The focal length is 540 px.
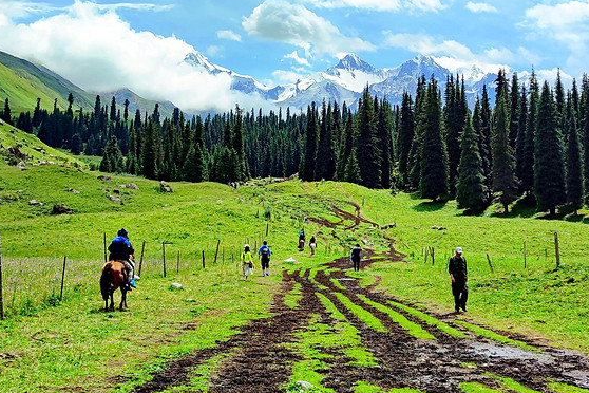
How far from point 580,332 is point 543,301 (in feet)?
18.6

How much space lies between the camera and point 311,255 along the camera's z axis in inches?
2280

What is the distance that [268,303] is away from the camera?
2745 centimetres

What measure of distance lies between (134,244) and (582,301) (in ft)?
136

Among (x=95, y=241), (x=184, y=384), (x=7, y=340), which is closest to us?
(x=184, y=384)

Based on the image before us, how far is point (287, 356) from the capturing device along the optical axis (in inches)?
645

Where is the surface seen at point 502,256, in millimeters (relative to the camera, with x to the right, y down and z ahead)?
(20558, 5870, 52219)

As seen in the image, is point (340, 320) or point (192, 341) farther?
point (340, 320)

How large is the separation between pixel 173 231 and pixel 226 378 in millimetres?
47557

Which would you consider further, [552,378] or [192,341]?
[192,341]

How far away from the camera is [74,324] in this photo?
2014cm

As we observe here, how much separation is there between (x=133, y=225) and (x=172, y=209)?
780 cm

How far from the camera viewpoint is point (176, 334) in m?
19.5

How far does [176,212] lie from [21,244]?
1742cm

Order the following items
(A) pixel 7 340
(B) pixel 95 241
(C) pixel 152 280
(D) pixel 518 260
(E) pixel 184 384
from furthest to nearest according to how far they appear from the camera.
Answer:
(B) pixel 95 241
(D) pixel 518 260
(C) pixel 152 280
(A) pixel 7 340
(E) pixel 184 384

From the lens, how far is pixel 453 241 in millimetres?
61411

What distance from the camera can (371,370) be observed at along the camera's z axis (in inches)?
587

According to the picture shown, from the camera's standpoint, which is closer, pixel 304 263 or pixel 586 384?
pixel 586 384

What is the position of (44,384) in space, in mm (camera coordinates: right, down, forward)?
(-5740, 4321, 13001)

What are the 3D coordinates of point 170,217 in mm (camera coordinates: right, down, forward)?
(-14744, 2440, 65619)

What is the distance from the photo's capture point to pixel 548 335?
2053cm

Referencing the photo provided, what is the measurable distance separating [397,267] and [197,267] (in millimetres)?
16288

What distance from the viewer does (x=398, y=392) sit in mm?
12754
